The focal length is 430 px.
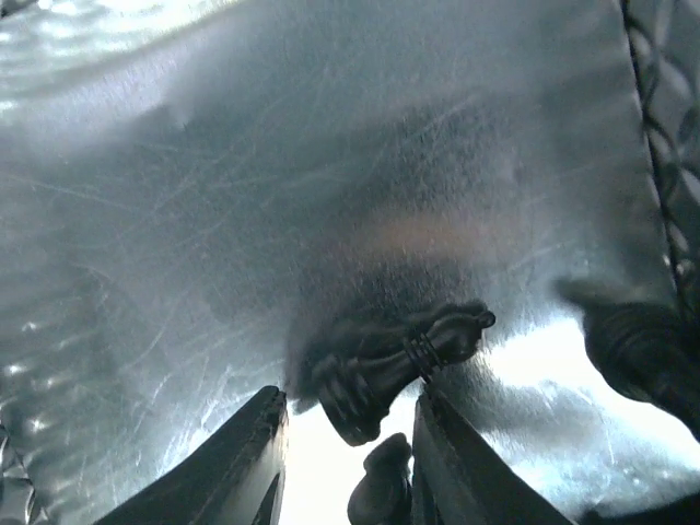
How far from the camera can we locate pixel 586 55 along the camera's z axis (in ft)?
0.25

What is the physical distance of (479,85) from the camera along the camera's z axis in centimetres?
8.0

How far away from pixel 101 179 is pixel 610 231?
0.11m

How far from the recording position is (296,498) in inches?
4.27

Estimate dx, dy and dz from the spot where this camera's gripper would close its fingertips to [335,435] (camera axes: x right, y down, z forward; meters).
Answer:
(-0.005, 0.010, 0.007)

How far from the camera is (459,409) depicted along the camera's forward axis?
95 millimetres

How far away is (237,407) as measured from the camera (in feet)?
0.35

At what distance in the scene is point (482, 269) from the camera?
88 millimetres

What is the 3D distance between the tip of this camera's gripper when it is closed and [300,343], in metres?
0.02

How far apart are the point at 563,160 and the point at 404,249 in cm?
3.5

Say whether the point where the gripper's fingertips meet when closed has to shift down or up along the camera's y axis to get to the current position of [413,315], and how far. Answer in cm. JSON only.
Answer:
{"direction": "up", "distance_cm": 2.1}

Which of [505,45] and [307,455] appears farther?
[307,455]

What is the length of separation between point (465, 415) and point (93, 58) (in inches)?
4.49

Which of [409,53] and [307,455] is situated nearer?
[409,53]

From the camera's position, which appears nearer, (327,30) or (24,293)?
(327,30)

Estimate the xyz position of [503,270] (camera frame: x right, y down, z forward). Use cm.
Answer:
(3.1, 0.2, 8.7)

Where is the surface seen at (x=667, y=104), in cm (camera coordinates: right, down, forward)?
(5.3, -2.6, 7.0)

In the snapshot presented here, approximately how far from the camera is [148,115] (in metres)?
0.09

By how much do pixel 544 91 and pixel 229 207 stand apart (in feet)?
0.22

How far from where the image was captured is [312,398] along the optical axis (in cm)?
10.1

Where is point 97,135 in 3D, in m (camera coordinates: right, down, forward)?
(-0.057, -0.029, 0.097)

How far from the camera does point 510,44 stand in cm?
7.8

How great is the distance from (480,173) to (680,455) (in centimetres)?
7.2

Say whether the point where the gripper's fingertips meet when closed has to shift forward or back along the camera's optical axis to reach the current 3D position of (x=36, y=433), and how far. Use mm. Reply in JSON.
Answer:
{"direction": "forward", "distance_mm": 24}

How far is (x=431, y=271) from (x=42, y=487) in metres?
0.13
